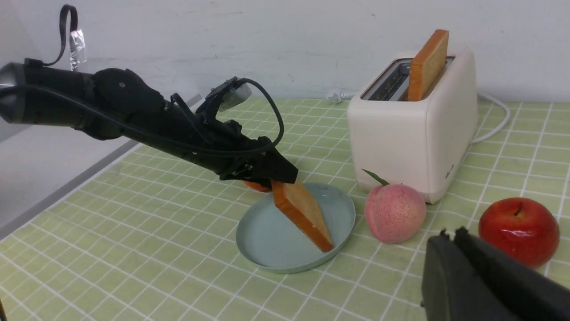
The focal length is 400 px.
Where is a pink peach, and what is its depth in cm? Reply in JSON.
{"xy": [394, 206], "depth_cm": 51.3}
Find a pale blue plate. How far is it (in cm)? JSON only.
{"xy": [276, 246], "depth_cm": 59.8}
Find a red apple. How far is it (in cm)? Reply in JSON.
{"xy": [519, 228], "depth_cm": 43.2}
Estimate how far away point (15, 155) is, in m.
1.296
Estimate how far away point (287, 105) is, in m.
1.047
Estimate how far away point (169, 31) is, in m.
1.216
